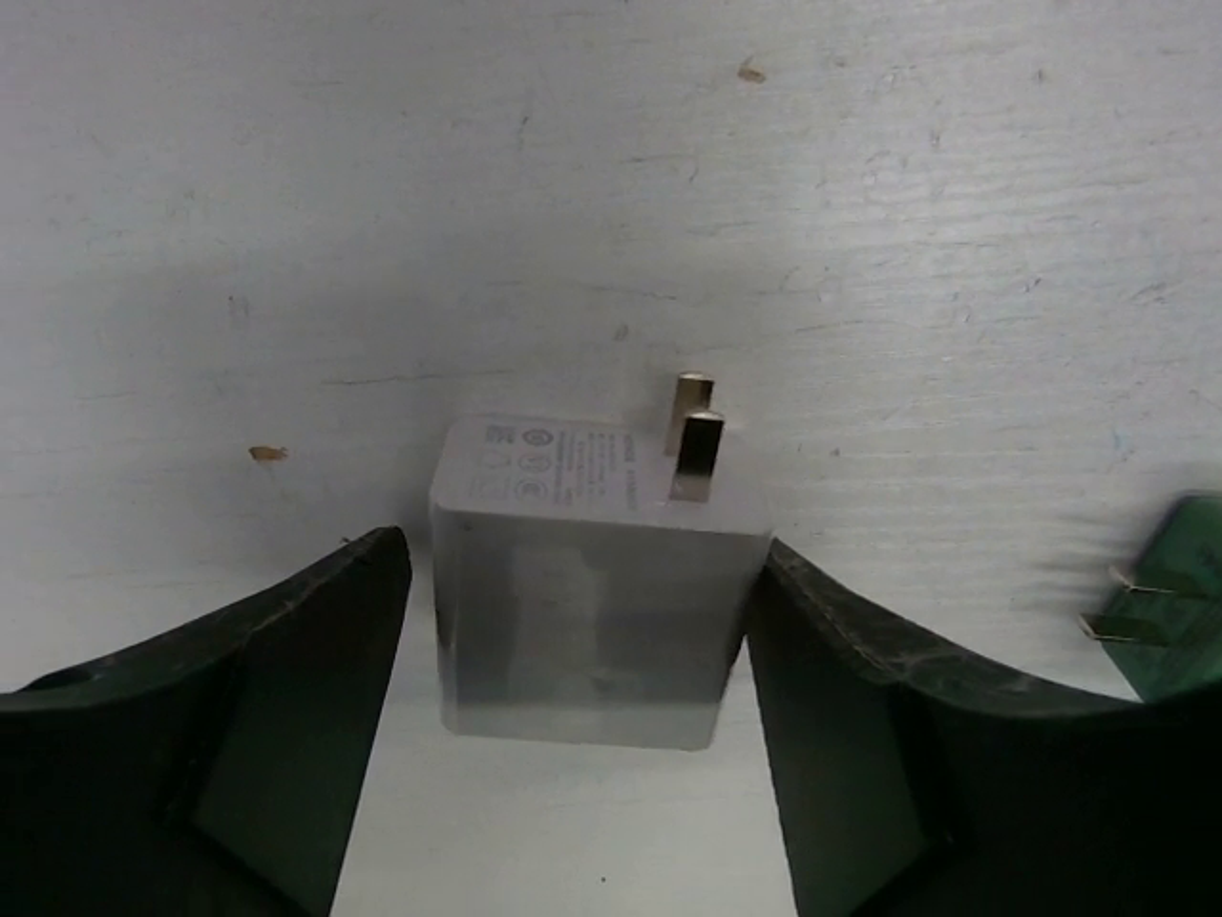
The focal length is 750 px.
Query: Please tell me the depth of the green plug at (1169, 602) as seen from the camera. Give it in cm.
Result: Roughly 14.4 cm.
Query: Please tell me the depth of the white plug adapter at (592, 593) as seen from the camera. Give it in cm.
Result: Roughly 11.9 cm.
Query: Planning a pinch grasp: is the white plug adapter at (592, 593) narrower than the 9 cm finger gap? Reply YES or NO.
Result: YES.
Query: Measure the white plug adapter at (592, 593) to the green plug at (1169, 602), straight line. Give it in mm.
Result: Roughly 115 mm.
